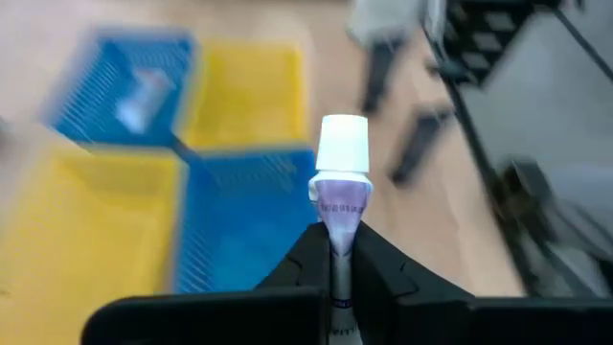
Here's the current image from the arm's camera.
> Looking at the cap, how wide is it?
around 0.6 in
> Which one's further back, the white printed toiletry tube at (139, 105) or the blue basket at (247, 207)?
the white printed toiletry tube
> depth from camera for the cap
around 4.0 in
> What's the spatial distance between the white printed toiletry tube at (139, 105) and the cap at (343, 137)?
around 13.4 in
